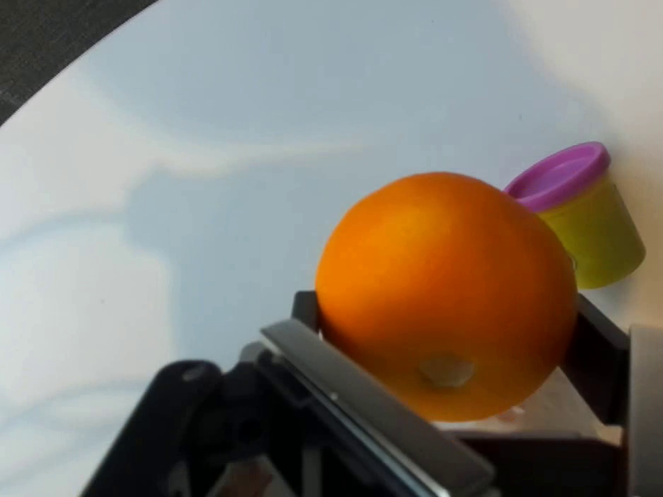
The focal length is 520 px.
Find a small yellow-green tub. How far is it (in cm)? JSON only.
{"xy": [598, 234], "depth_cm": 23.3}
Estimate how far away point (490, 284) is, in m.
0.129
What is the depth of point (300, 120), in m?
0.271
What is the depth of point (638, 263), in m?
0.243
